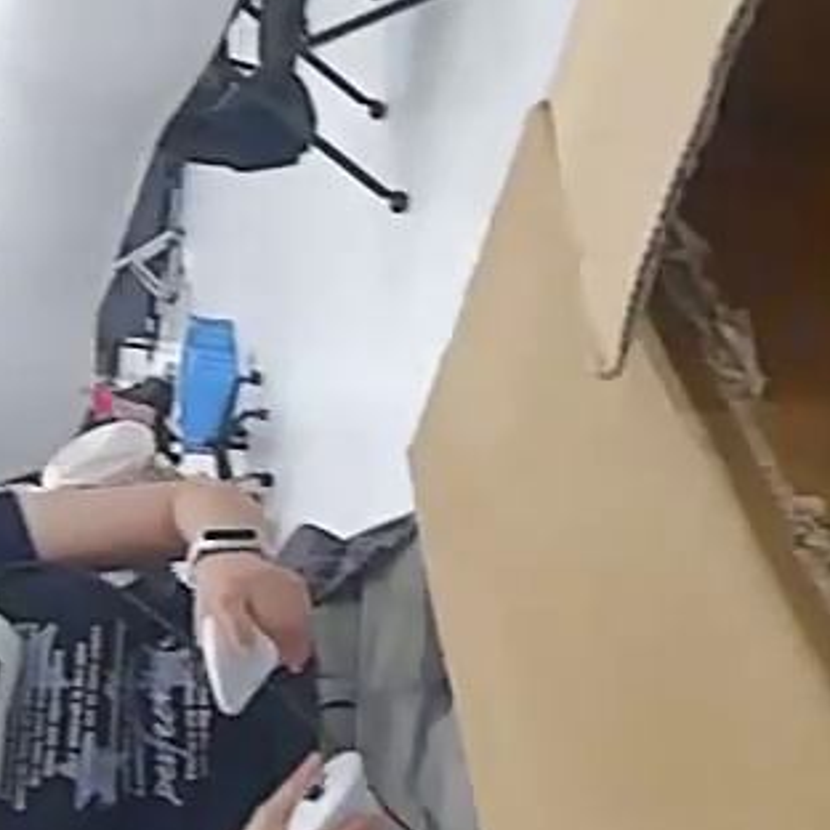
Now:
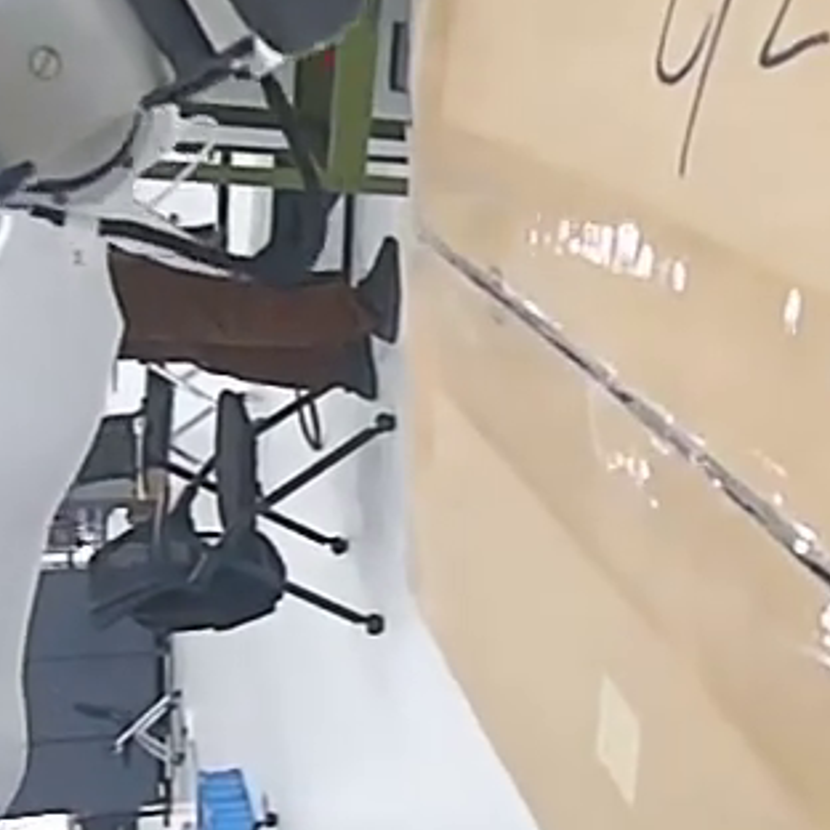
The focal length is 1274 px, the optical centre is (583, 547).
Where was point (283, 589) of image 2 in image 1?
[310, 140]
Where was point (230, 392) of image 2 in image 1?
out of view
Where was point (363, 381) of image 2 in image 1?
out of view
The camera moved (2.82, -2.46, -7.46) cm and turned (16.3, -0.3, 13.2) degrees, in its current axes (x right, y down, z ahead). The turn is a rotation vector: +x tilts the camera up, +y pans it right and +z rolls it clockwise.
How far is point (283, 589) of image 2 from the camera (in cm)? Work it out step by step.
In image 1: (310, 140)
Lens distortion: small
Without the rotation = (310, 140) rotated by (-16.3, 0.3, -13.2) degrees = (286, 581)
Parallax in y = 581 - 589 = -8 px, too small to triangulate
Depth by eye: about 339.2 cm
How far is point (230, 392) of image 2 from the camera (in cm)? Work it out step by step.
In image 1: out of view, so can't triangulate
Depth by eye: about 349.1 cm
